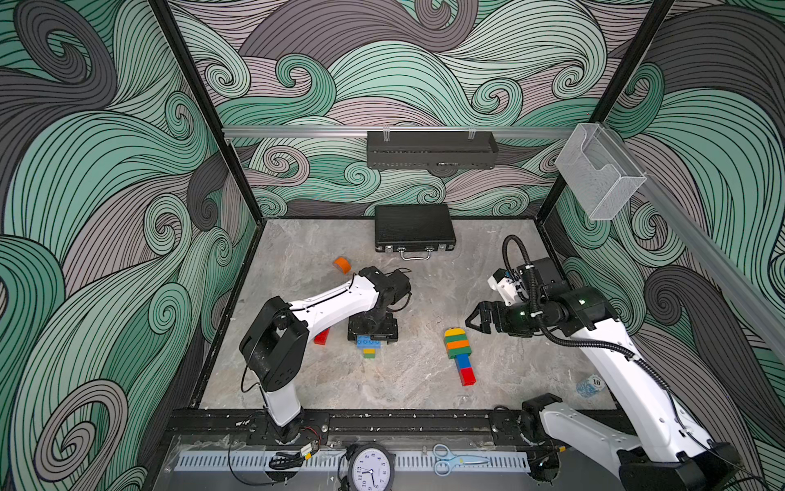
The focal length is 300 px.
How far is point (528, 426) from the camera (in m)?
0.663
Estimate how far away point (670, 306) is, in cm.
71.6
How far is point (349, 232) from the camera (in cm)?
120.0
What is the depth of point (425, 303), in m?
0.991
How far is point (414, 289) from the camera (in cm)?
102.4
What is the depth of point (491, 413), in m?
0.778
